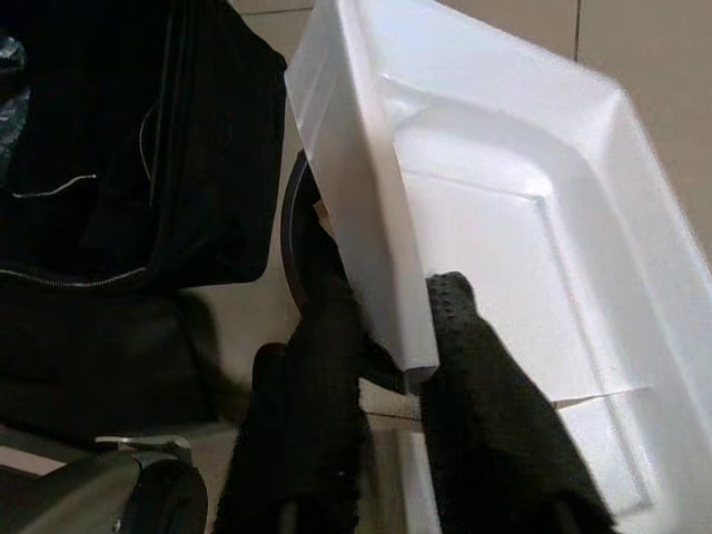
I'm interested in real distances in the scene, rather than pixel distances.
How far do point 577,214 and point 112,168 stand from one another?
1.388 feet

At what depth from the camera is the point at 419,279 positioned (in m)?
0.08

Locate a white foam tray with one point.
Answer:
(524,257)

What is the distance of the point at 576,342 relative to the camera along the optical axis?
0.18 m

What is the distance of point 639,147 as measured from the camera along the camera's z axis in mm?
210

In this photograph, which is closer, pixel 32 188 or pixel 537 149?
pixel 537 149

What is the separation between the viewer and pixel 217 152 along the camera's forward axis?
44.8 centimetres

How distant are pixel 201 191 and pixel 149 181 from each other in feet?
0.18

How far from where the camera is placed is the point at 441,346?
0.227 ft

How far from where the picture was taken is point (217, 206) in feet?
1.50

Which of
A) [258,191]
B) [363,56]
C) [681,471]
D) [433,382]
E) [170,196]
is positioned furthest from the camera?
[258,191]

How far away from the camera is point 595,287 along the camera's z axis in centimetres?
19.6

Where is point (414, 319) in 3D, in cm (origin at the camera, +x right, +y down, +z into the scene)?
(0.9, 0.9, 7.2)

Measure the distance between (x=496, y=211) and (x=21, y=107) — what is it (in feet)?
1.79

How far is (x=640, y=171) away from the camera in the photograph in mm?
206

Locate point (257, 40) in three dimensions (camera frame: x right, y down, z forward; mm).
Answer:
(-114, -259, 517)

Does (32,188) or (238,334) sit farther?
(238,334)

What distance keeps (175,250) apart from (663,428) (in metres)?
0.38
